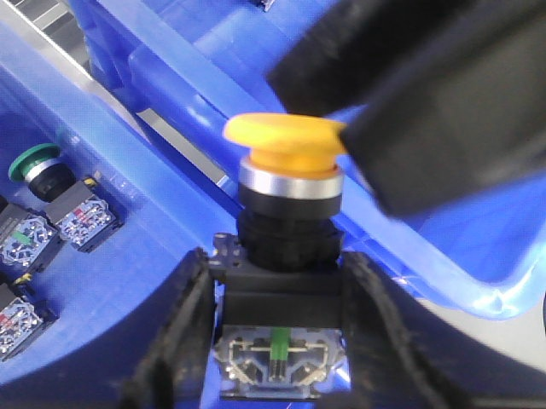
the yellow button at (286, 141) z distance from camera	10.1 cm.
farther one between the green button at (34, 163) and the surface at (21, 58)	The green button at (34, 163).
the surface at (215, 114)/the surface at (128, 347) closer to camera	The surface at (128, 347).
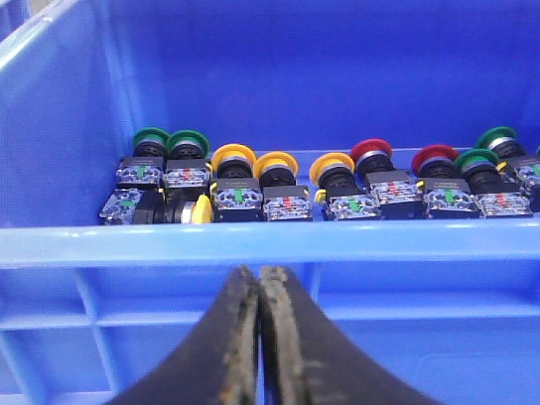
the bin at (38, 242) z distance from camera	12.6 cm.
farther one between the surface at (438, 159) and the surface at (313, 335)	The surface at (438, 159).
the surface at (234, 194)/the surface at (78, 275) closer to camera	The surface at (78, 275).
